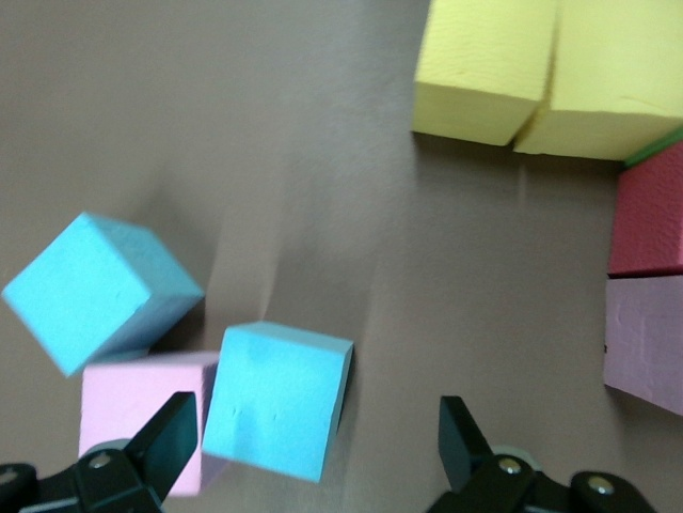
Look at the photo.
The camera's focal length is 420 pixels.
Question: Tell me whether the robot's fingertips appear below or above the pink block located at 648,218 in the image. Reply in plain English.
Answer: In the image, the robot's fingertips are below the pink block located at 648,218.

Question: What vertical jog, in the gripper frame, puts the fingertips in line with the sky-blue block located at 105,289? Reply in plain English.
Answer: Shift 4.5 centimetres up to line up.

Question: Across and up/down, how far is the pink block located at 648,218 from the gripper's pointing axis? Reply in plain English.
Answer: Go 16.4 centimetres right and 8.0 centimetres up.

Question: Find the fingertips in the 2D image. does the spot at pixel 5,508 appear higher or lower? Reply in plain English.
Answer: The spot at pixel 5,508 is lower in the 2D image.

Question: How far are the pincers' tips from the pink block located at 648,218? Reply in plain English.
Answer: Around 18.9 centimetres, I'd say.

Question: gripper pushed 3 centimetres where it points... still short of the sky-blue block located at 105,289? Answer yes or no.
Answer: Yes.

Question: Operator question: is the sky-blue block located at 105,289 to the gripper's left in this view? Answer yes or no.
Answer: Yes.

